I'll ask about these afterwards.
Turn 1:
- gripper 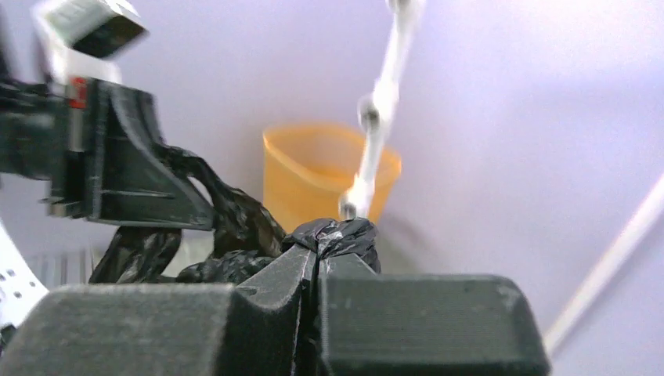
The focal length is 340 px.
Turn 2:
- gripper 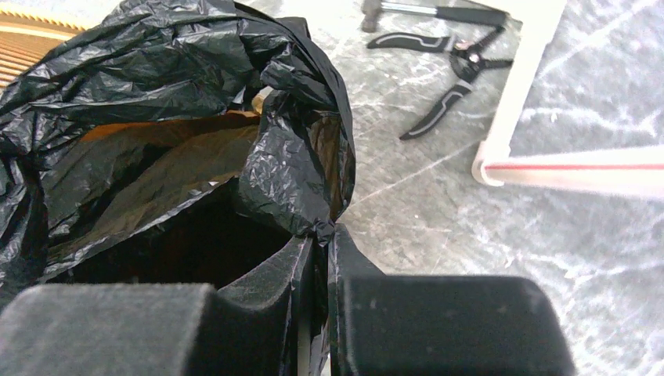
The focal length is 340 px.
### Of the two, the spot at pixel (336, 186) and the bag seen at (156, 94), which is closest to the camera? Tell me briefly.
The bag seen at (156, 94).

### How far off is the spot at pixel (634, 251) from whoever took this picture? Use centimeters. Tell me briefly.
41.1 cm, roughly.

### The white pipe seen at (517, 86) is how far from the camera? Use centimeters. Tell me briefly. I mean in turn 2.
Somewhere near 38.7 cm.

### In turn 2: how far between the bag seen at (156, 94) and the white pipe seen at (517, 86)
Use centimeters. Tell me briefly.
About 38.9 cm apart.

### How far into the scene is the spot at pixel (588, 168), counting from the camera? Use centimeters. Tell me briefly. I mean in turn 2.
Depth: 19.7 cm.

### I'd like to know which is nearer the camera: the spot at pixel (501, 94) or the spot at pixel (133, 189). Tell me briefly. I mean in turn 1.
Should be the spot at pixel (133, 189).

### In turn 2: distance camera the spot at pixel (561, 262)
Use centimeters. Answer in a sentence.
The depth is 41.9 cm.

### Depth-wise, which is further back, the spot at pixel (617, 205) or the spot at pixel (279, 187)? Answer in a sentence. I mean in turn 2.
My answer is the spot at pixel (617, 205).

